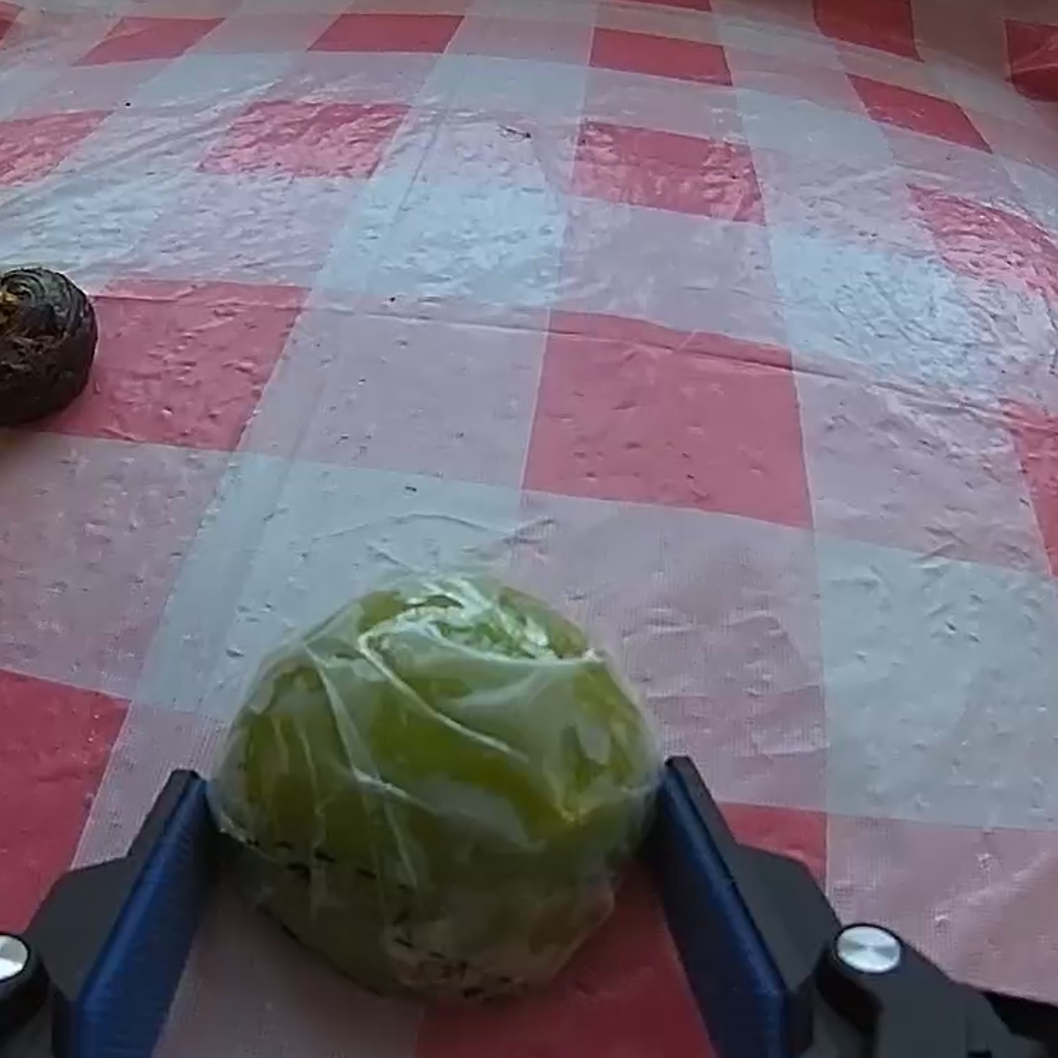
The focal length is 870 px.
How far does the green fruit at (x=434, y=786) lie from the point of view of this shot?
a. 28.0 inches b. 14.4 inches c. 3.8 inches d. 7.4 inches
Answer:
c.
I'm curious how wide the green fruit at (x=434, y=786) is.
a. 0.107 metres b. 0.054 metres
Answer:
b.
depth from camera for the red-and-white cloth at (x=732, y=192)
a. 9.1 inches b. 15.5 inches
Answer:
a.
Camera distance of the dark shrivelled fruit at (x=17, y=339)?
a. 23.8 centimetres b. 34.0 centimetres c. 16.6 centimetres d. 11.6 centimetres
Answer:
c.
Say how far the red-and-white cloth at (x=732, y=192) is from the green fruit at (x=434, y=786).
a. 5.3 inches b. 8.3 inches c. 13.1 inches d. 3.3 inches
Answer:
b.
